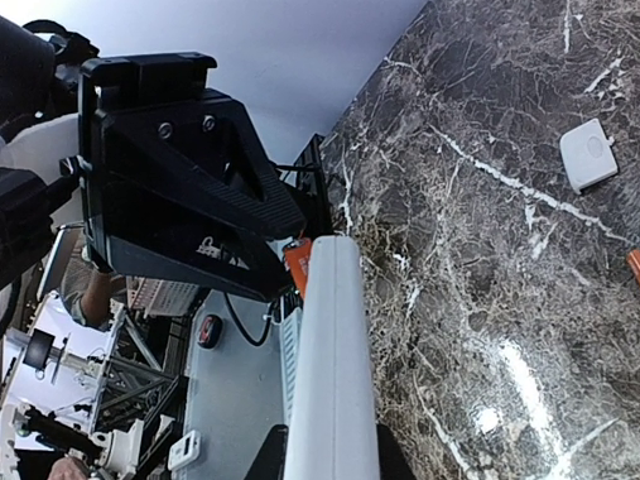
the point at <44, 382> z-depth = 2.81 m.
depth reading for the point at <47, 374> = 2.83 m.
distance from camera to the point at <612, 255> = 0.21 m.
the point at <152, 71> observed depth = 0.16 m.
